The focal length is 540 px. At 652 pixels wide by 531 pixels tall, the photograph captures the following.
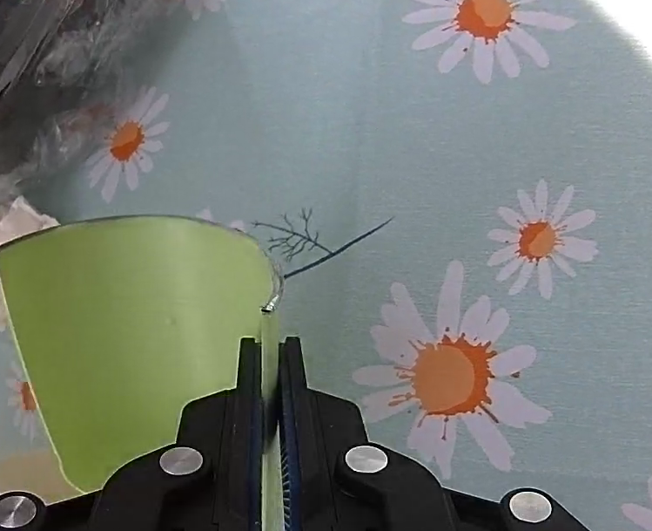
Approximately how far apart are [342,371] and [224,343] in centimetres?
6.1

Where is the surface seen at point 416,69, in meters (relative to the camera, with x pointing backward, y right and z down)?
(-0.195, 0.036, -0.075)

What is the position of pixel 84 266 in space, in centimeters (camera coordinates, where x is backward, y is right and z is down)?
(-12.7, -6.1, 0.1)

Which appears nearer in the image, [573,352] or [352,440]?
[352,440]

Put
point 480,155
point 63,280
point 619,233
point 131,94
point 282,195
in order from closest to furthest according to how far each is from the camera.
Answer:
point 63,280 < point 619,233 < point 480,155 < point 282,195 < point 131,94

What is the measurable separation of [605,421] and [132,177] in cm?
23.0

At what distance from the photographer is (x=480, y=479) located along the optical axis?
0.522 ft

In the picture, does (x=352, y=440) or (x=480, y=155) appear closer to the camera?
(x=352, y=440)

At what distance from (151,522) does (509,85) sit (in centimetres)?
17.6

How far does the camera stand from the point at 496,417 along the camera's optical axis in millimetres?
161

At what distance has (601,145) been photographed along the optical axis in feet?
0.528

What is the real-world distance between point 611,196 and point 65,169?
26.6 cm

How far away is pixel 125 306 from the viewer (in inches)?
5.20

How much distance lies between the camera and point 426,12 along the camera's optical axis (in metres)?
0.197

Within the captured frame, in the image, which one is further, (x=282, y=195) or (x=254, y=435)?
(x=282, y=195)

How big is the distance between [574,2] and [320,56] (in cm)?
10.9

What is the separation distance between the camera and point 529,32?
17.7 centimetres

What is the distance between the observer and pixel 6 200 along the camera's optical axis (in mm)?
258

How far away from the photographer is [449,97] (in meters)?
0.188

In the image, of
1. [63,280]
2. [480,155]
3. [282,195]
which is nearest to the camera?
[63,280]

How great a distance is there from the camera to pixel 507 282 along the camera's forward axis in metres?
0.168

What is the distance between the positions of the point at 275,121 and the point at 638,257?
15.1cm

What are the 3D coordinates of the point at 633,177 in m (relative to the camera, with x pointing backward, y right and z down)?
(-0.155, 0.103, -0.026)
